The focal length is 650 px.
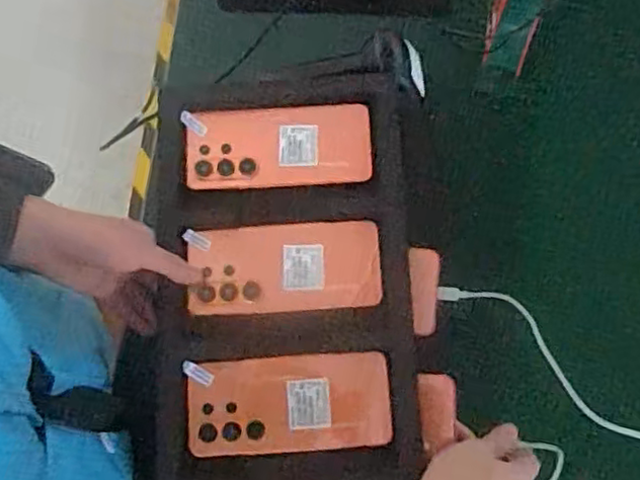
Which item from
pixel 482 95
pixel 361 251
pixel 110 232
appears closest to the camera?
pixel 110 232

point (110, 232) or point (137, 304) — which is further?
point (137, 304)

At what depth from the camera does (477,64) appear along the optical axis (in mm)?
700

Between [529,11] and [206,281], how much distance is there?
0.41 metres

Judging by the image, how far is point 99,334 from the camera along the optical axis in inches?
22.06

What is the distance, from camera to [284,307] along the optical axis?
56.7 cm

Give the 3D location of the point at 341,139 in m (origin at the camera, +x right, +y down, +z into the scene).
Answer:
(0.020, -0.091, 0.596)

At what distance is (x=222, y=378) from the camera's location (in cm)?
55.6

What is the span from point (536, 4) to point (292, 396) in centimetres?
44.6

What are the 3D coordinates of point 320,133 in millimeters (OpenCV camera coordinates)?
(0, -98, 600)

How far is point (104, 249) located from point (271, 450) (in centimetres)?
21.2

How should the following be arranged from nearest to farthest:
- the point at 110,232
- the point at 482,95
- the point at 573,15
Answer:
the point at 110,232 < the point at 573,15 < the point at 482,95

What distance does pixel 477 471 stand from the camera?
1.620 ft

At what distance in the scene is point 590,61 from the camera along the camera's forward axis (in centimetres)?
62.1

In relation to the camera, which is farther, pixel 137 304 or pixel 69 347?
pixel 137 304

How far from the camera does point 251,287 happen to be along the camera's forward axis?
566 millimetres

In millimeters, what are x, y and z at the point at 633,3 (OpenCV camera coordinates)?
(275, -207, 577)

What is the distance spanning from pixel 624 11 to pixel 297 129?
309 millimetres

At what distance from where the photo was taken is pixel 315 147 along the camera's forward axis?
0.60 meters

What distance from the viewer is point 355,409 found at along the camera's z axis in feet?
1.77

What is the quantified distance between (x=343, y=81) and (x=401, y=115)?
65mm

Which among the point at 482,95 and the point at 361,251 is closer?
the point at 361,251

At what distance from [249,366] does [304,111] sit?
0.776 feet
